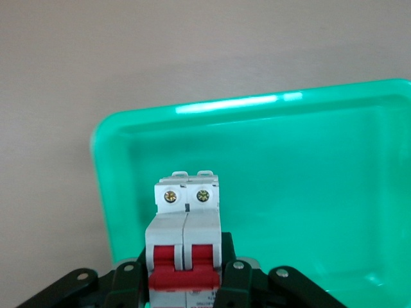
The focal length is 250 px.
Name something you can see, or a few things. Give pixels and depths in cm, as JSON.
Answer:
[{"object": "circuit breaker", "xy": [186, 237], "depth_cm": 12.2}]

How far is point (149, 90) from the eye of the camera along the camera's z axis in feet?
0.861

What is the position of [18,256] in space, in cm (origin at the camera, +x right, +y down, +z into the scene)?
(-22.7, 12.3, 29.8)

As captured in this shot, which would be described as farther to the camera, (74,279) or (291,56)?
(291,56)

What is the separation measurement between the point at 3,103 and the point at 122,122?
142 mm

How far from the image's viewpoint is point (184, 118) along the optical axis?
24.4 centimetres

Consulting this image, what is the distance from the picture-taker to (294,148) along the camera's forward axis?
270 millimetres

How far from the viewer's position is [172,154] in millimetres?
274

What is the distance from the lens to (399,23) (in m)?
0.247

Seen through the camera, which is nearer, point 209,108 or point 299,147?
point 209,108

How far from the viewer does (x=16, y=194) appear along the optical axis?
284mm

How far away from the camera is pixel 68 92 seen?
0.865 ft

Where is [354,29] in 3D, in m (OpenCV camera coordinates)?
(0.149, -0.127, 0.249)

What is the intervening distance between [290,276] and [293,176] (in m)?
0.182

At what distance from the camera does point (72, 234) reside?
11.48 inches

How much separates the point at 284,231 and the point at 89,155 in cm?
23.8

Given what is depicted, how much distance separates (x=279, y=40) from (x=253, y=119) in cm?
8.4
